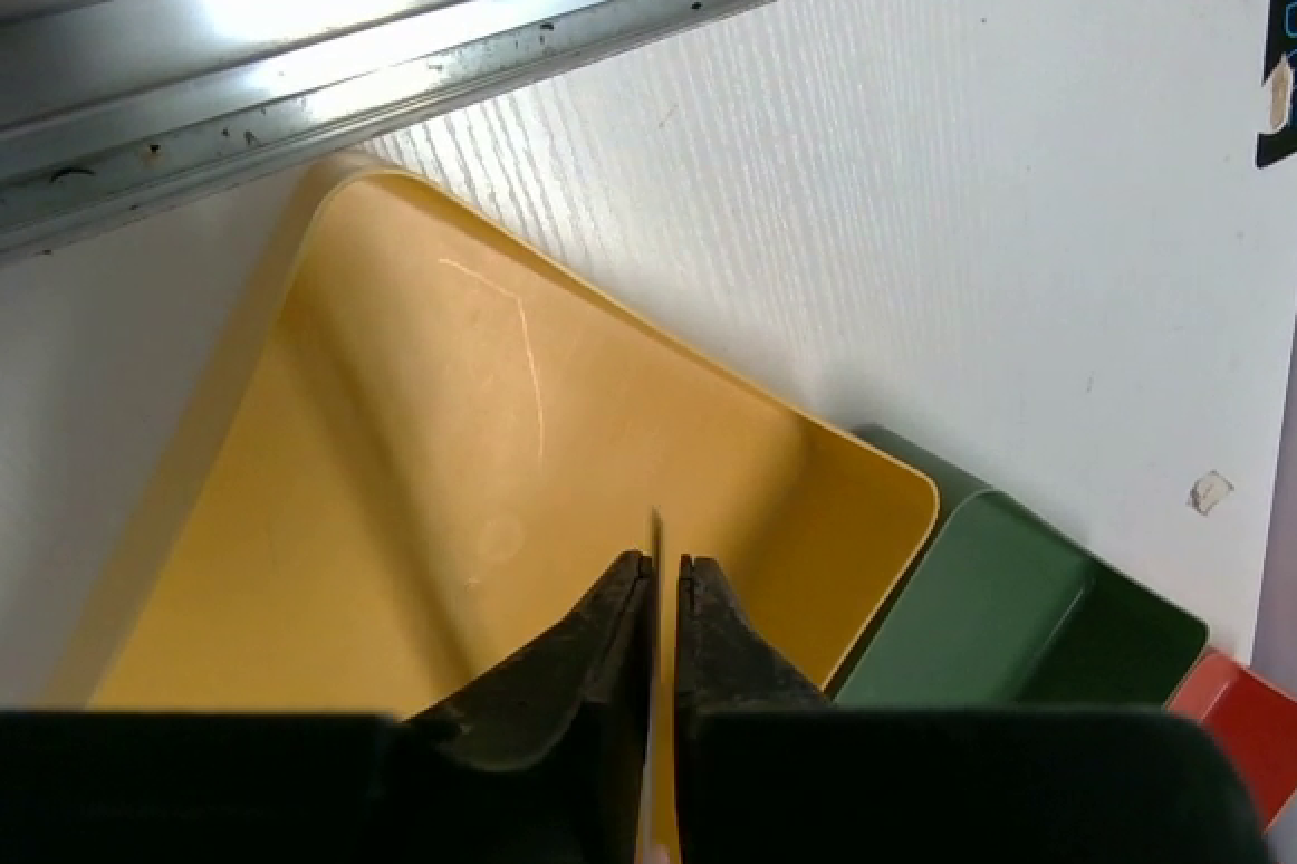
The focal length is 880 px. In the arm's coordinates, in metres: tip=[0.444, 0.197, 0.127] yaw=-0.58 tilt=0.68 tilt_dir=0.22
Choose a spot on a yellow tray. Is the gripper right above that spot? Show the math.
Yellow tray: at (434, 429)
Going straight down, the gripper lands at: (480, 395)
Offset right in the picture ≈ -0.014 m
Offset up in the picture ≈ -0.008 m
Picture right, in the arm's axes = (cos(yaw), sin(yaw)) = (cos(-0.58), sin(-0.58)) = (0.836, -0.548)
Picture up, in the arm's axes = (-sin(yaw), cos(yaw)) = (0.548, 0.836)
Move = offset right × picture right + offset up × picture up = -0.014 × (0.836, -0.548) + (-0.008) × (0.548, 0.836) = (-0.016, 0.001) m
Goal = tip + move = (0.444, 0.197) + (-0.016, 0.001) = (0.428, 0.198) m
Distance to move = √((-0.016)² + 0.001²) = 0.016 m
Lined up (within 0.02 m)? 0.016 < 0.02, so yes
